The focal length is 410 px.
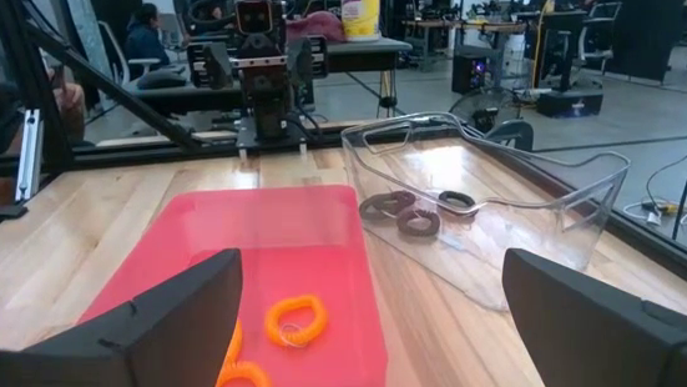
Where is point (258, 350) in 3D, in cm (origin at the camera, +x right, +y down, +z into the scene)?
(-6.7, 12.3, 31.3)

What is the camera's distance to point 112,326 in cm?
6.2

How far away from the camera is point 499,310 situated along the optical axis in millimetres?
350

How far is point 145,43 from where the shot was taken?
3346 mm

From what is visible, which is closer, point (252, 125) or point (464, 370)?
point (464, 370)

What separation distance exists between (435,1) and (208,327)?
5369mm

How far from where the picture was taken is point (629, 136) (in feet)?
11.11

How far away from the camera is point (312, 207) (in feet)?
1.42

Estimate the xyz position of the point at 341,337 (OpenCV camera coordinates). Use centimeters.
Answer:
(-0.2, 11.6, 32.4)

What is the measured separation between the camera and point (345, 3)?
1.10 m

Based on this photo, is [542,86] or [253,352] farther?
[542,86]

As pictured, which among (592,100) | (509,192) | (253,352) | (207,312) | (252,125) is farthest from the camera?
(592,100)

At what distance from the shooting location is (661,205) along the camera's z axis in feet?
7.54

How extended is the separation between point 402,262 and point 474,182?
23.6 cm

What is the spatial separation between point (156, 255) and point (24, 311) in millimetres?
137

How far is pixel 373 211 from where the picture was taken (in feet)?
1.68

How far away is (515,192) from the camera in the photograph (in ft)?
1.82

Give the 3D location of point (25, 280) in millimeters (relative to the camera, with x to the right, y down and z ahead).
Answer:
(-323, 88, 400)

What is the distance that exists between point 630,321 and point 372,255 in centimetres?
36.3

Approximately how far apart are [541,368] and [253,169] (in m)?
0.61

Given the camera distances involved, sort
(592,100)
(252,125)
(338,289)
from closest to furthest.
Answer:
(338,289)
(252,125)
(592,100)

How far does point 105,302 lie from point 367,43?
96.7 centimetres

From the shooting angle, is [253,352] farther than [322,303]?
No
